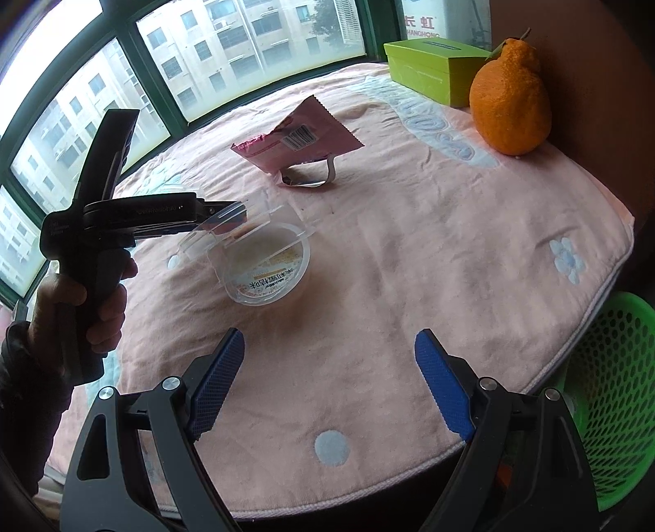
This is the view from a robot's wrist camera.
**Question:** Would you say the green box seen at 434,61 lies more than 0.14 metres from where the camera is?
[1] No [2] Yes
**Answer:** [2] Yes

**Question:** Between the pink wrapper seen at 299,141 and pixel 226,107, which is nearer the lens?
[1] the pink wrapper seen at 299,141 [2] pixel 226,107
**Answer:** [1] the pink wrapper seen at 299,141

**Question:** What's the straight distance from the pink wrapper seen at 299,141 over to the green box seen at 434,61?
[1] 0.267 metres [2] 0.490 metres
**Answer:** [1] 0.267 metres

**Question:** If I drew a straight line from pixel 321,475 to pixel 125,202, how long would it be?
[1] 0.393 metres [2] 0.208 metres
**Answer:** [2] 0.208 metres

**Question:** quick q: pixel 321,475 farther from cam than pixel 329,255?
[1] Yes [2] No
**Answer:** [2] No

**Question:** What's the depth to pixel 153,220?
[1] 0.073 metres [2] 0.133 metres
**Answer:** [2] 0.133 metres

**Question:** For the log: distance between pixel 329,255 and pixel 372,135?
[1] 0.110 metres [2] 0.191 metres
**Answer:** [2] 0.191 metres

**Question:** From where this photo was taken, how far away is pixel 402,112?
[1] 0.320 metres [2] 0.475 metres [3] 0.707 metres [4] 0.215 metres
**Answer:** [1] 0.320 metres

